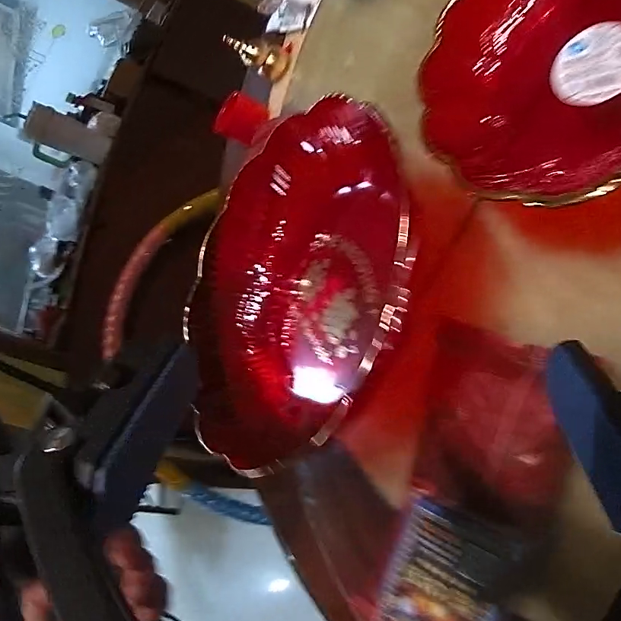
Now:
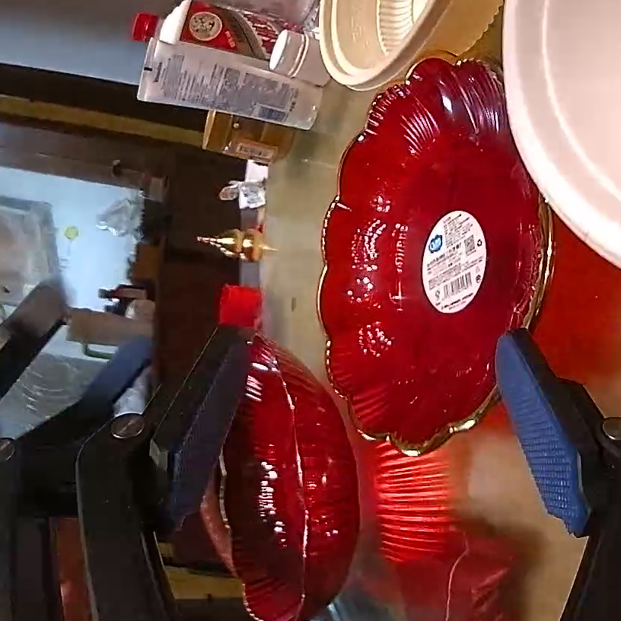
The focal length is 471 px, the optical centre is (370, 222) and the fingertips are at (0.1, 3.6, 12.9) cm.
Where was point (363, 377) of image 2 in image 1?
[460, 143]
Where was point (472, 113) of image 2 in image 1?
out of view
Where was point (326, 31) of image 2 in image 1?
out of view
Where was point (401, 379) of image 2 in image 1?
[503, 151]
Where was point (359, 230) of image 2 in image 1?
[490, 18]
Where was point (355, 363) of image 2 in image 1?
[453, 130]
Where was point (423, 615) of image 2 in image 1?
[446, 461]
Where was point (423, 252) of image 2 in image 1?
[563, 49]
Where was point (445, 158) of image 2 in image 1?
out of view
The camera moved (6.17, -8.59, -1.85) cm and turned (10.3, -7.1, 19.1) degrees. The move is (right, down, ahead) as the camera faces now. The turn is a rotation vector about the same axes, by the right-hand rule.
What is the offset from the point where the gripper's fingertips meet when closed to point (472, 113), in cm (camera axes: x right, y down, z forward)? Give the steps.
In image 1: out of view, so can't triangulate
Depth ~ 16.8 cm
Right of the camera ~ 3.8 cm
Down from the camera ~ -4.1 cm
From the fingertips = (right, down, depth) - fingertips = (3.8, -4.1, 16.8) - (0.1, 3.6, 12.9) = (3.7, -7.7, 3.9) cm
If I closed now, would that point be between the fingertips? no
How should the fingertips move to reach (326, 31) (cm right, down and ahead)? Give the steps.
In image 1: out of view, so can't triangulate
Depth ~ 25.5 cm
Right of the camera ~ -2.5 cm
Down from the camera ~ -11.1 cm
From the fingertips = (right, down, depth) - fingertips = (-2.5, -11.1, 25.5) - (0.1, 3.6, 12.9) = (-2.6, -14.7, 12.6) cm
If I closed now, would that point be between the fingertips? no
